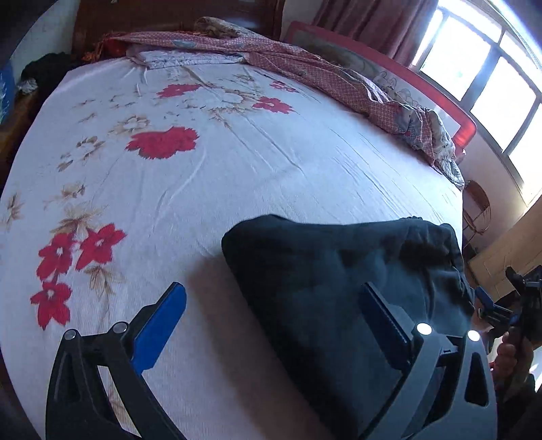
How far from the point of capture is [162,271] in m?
0.16

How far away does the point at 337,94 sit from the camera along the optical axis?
2.165 feet

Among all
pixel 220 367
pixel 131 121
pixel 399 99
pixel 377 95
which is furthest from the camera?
pixel 399 99

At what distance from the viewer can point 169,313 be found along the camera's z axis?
8.8 centimetres

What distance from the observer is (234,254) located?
0.523 ft

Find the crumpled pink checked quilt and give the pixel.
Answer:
(339, 81)

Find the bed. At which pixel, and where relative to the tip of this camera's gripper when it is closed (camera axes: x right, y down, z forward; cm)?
[237, 162], offset (-4.4, -12.1, 13.6)

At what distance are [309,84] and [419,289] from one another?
824 mm

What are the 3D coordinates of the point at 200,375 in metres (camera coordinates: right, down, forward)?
(-0.052, 0.109, 0.120)

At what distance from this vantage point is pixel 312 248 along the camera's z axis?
16.0 cm

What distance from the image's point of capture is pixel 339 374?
110 millimetres

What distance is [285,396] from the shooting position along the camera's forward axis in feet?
0.41

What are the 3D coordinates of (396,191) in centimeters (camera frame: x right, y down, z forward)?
(26.8, -7.8, 38.4)

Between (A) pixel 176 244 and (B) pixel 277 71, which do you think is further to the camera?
(B) pixel 277 71

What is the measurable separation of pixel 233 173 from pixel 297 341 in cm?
20.2

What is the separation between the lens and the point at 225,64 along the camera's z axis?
627 millimetres

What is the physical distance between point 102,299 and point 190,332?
8.0cm

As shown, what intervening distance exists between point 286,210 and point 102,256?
202mm

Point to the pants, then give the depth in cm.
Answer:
(342, 288), 14.9 cm

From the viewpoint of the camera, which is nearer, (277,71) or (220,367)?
(220,367)
